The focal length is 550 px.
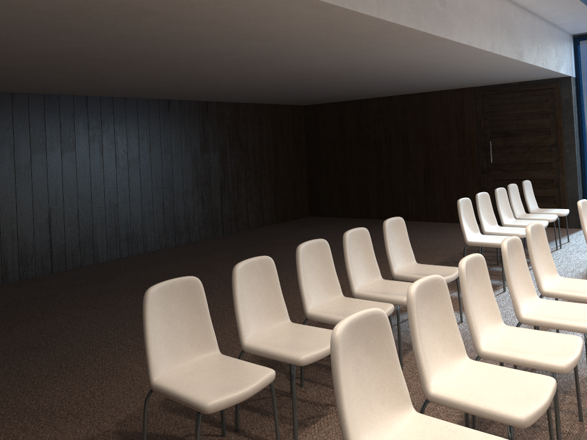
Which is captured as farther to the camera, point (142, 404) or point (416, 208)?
point (416, 208)

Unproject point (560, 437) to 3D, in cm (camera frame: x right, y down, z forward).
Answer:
(124, 99, 270)

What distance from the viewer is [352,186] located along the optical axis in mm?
11420

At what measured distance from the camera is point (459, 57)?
5875mm

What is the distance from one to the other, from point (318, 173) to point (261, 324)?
8.73 m

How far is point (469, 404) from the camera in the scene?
2.37 meters

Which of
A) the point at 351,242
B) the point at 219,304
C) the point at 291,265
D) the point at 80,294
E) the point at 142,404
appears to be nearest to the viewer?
the point at 142,404

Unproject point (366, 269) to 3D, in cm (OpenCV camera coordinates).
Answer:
(57, 38, 436)

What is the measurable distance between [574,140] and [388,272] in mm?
4348

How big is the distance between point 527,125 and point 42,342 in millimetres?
7824

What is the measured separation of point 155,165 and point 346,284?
167 inches

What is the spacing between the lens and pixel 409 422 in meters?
2.26

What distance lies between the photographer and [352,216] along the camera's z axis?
1153cm

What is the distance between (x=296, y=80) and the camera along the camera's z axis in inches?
286

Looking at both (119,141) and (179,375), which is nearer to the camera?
(179,375)

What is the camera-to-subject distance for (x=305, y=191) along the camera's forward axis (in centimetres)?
1208

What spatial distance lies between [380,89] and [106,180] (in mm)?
4683

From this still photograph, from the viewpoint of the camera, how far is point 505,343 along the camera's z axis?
3.03 metres

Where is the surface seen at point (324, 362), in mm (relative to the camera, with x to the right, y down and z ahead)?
(223, 1005, 4123)

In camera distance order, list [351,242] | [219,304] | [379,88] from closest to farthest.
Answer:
1. [351,242]
2. [219,304]
3. [379,88]

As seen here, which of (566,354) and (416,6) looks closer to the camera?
(566,354)

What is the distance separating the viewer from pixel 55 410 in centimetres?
364

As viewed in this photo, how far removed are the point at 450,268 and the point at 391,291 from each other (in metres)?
0.79
